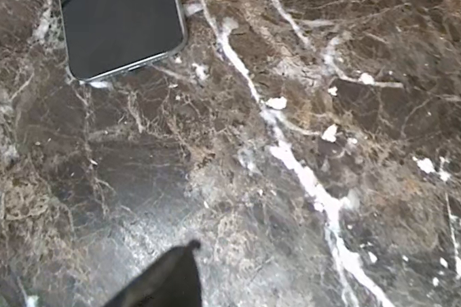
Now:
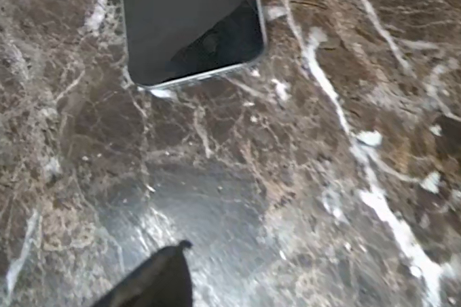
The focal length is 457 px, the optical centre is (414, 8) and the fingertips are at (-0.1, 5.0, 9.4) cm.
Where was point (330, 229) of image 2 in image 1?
[246, 180]
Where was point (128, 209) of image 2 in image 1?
[75, 181]
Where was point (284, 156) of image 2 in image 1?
[205, 125]
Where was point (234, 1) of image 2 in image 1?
[156, 2]
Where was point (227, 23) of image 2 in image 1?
[150, 21]
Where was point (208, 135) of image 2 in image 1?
[140, 115]
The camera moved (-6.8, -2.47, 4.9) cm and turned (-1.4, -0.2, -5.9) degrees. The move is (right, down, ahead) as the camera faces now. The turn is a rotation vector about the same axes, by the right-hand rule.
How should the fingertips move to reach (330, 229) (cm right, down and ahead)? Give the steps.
Match in image 1: (246, 180)
Lens distortion: small
With the camera's turn undone = (246, 180) rotated by (1.4, 0.2, 5.9) degrees = (233, 149)
Parallax in x = 233 - 330 = -97 px
Pixels from centre = 233 - 414 = -181 px
Depth = (focal length * move right - pixels from centre * move ahead) / parallax = (457 * (-6.8) - (-181) * 4.9) / (-97) = (-3107.6 - (-886.9)) / (-97) = -2220.7 / (-97) = 22.9 cm
Right of the camera ≈ -4.2 cm
Down from the camera ≈ 10.4 cm
From the fingertips = (right, down, depth) - fingertips = (-4.2, 10.4, 22.9) - (-0.1, 5.0, 9.4) = (-4.1, 5.4, 13.5) cm
Would closing now pinch that exact spot? no
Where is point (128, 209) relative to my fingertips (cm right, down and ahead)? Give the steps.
Match in image 1: (75, 181)
Lens distortion: small
With the camera's turn undone = (75, 181) rotated by (1.4, 0.2, 5.9) degrees = (65, 133)
Parallax in y = 133 - 209 = -76 px
Pixels from centre = 133 - 8 = 125 px
Depth = (focal length * move down - pixels from centre * move ahead) / parallax = (457 * (-2.47) - 125 * 4.9) / (-76) = (-1128.79 - 612.5) / (-76) = -1741.29 / (-76) = 22.9 cm
Right of the camera ≈ -14.4 cm
Down from the camera ≈ 9.5 cm
From the fingertips = (right, down, depth) - fingertips = (-14.4, 9.5, 22.9) - (-0.1, 5.0, 9.4) = (-14.3, 4.5, 13.5) cm
Would closing now pinch that exact spot? no
